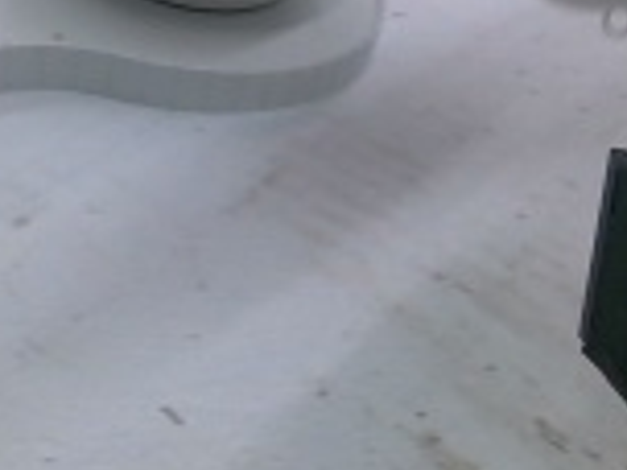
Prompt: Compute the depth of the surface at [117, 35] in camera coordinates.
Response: 10.7 inches

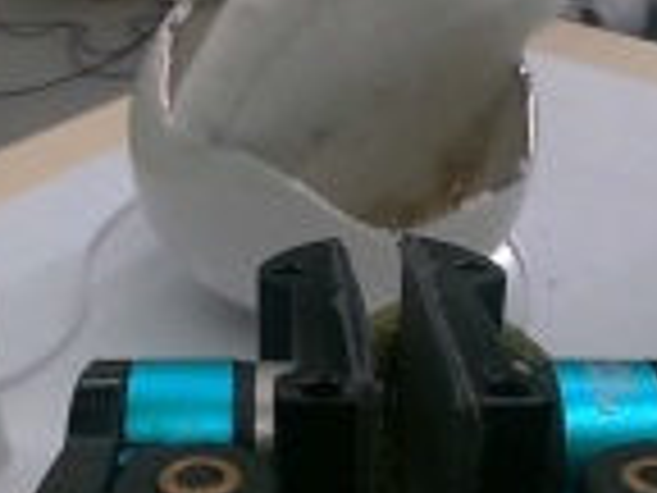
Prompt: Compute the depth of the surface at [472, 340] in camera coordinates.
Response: 3.6 inches

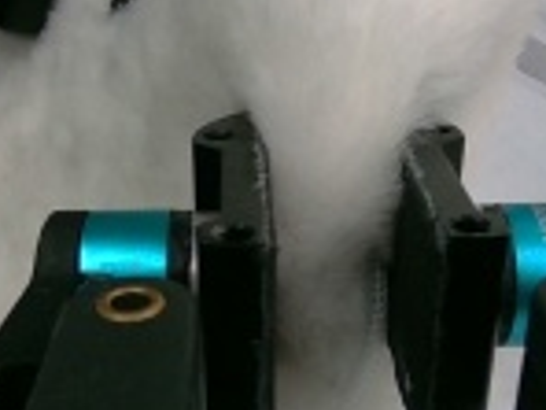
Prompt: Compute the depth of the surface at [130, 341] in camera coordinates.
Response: 2.6 inches

